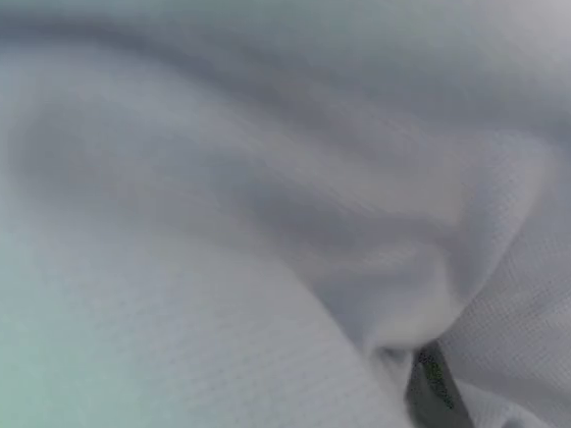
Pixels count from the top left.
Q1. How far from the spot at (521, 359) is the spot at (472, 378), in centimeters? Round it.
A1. about 1cm

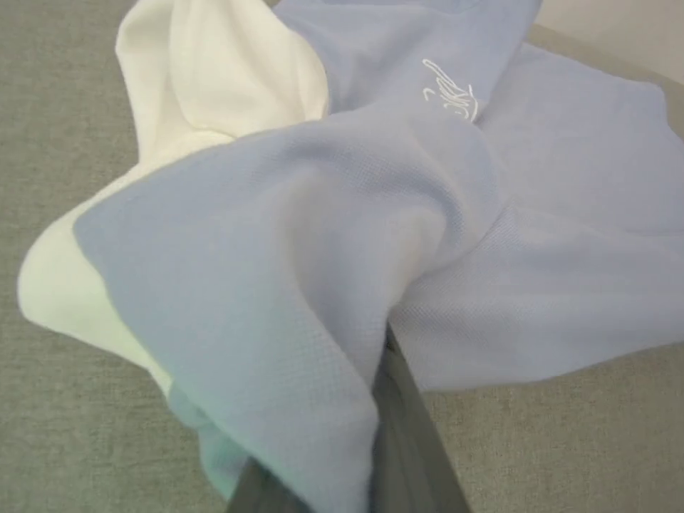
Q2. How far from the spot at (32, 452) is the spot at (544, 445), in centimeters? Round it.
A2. about 23cm

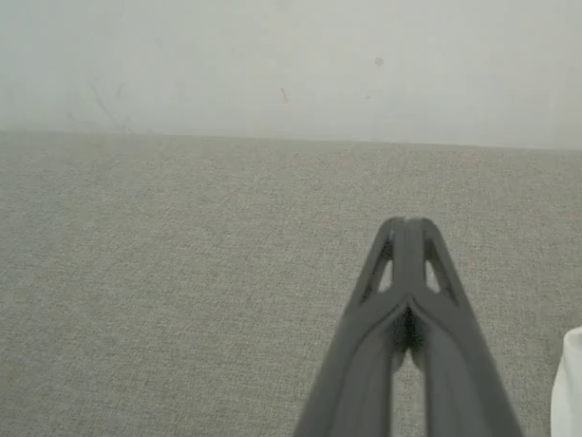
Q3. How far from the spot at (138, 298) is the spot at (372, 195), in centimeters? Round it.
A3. about 18cm

